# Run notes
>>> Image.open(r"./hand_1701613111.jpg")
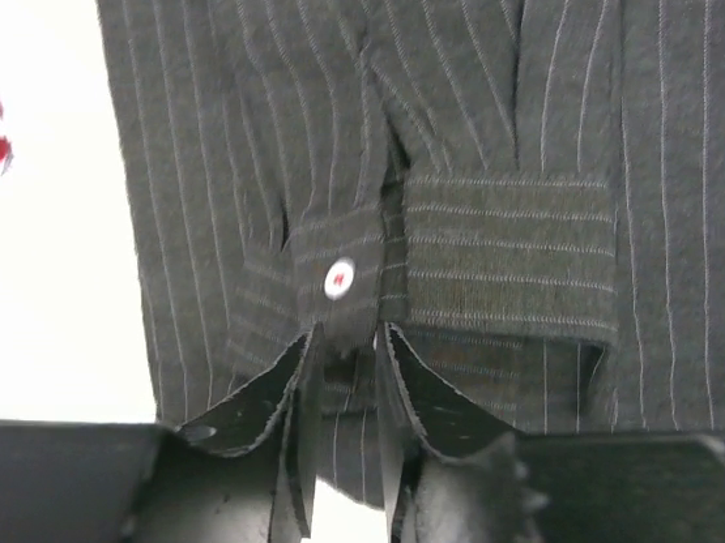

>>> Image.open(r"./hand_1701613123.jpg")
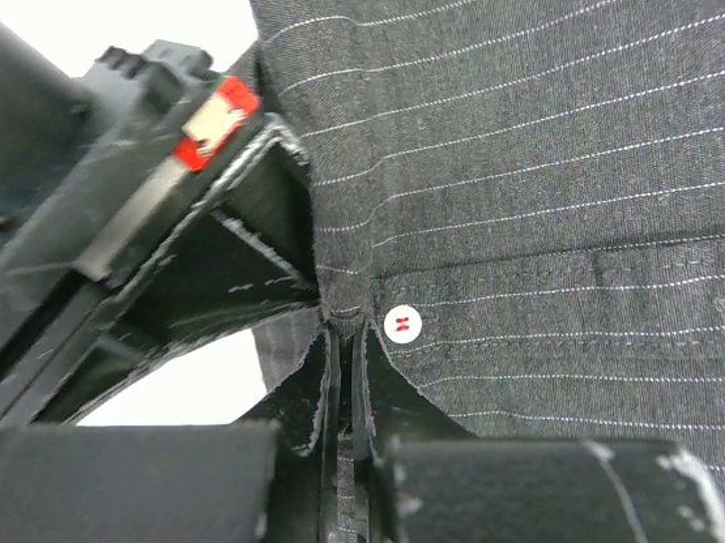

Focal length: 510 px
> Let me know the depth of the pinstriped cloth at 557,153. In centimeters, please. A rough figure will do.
~16 centimetres.
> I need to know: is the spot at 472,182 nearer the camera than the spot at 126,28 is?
Yes.
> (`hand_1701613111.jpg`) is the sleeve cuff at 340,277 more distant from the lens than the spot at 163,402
No.
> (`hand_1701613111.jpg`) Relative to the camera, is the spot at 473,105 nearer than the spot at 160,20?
Yes.
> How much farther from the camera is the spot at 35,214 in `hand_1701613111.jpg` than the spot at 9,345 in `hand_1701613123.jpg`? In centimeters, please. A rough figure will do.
15 centimetres.
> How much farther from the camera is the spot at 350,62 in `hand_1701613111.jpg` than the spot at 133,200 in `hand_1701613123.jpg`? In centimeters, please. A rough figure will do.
8 centimetres.
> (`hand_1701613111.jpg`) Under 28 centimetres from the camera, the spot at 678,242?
Yes.
